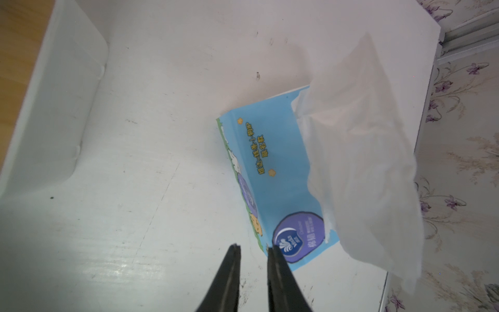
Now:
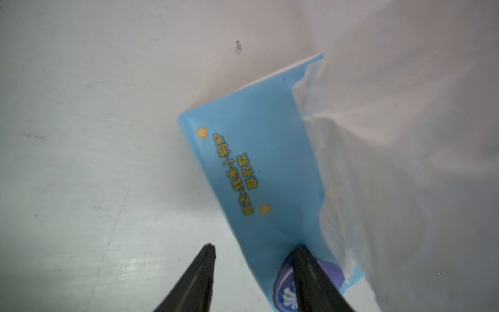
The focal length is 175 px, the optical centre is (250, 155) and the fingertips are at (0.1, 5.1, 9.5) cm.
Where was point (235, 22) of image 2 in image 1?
[256, 60]
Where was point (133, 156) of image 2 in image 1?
[184, 141]
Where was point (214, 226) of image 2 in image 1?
[229, 194]
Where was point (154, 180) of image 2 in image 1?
[195, 158]
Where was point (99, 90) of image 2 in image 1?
[170, 97]
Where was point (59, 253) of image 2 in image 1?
[132, 200]
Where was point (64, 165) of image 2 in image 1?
[144, 141]
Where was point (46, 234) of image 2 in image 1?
[127, 185]
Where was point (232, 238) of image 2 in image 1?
[241, 197]
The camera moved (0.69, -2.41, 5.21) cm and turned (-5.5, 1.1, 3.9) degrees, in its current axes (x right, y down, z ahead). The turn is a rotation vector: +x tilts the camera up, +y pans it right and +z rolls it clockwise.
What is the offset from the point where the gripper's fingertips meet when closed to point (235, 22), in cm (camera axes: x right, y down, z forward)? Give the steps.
Same point in image 1: (256, 60)
Lens distortion: small
Corrected for the turn = (256, 60) rotated by (5.5, -1.1, -3.9) degrees = (245, 37)
Disparity in y = 37 - 22 = 15 px
Pixels from centre = 37 - 155 = -118 px
Depth = (focal length * move down - pixels from centre * move ahead) / disparity = (175 * (-2.41) - (-118) * 5.21) / 15 = (-421.75 - (-614.78)) / 15 = 193.03 / 15 = 12.9 cm
Right of the camera ~ -1.1 cm
Down from the camera ~ -9.1 cm
From the fingertips = (right, down, depth) - fingertips = (-1.1, -9.1, 12.9) - (0.1, 5.1, 9.5) = (-1.2, -14.2, 3.4) cm
Between the fingers? no
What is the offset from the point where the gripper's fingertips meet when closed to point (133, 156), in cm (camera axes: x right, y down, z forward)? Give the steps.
Same point in image 1: (184, 141)
Lens distortion: small
Corrected for the turn = (184, 141) rotated by (5.5, -1.1, -3.9) degrees = (178, 129)
Disparity in x = 178 - 133 = 45 px
Pixels from centre = 178 - 250 = -72 px
Depth = (focal length * move right - pixels from centre * move ahead) / disparity = (175 * 0.69 - (-72) * 5.21) / 45 = (120.75 - (-375.12)) / 45 = 495.87 / 45 = 11.0 cm
Right of the camera = (x - centre x) * depth / focal length = (133 - 250) * 11.0 / 175 = -7.4 cm
Down from the camera = (y - centre y) * depth / focal length = (156 - 155) * 11.0 / 175 = 0.1 cm
From the fingertips = (right, down, depth) - fingertips = (-7.4, 0.1, 11.0) - (0.1, 5.1, 9.5) = (-7.5, -5.0, 1.5) cm
Between the fingers? no
